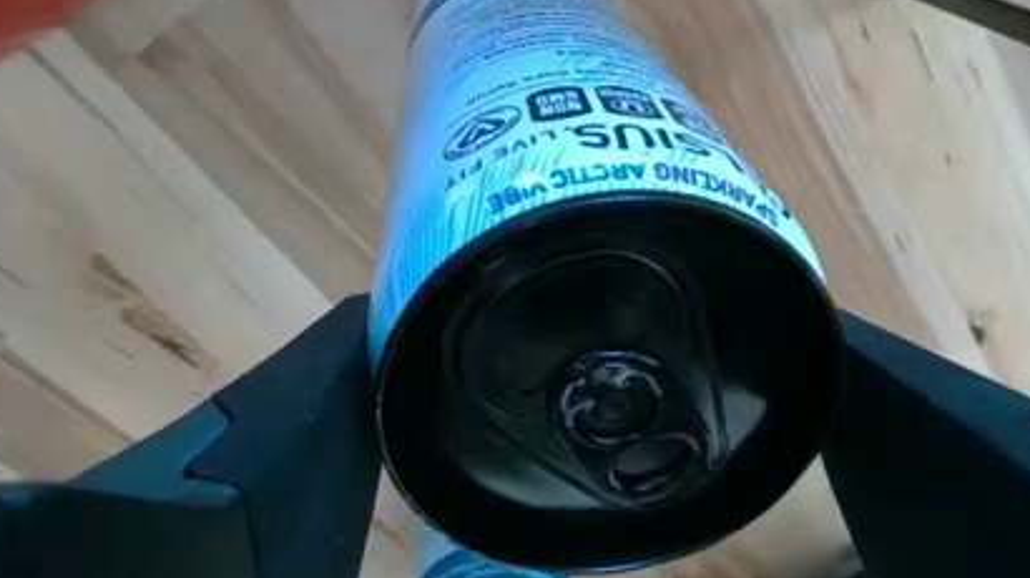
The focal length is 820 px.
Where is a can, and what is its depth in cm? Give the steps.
Position in the image: (606, 340)
Opposite edges: (385, 232), (827, 300)
Size in pixels = sqrt((827 - 385)^2 + (300 - 232)^2) = 447 px
True size ≈ 5.2 cm
Distance from the camera = focal length * true size / size in pixels = 820 * 5.2 / 447 = 9.5 cm
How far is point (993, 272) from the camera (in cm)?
30.0
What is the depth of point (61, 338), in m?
0.266
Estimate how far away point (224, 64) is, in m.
0.234
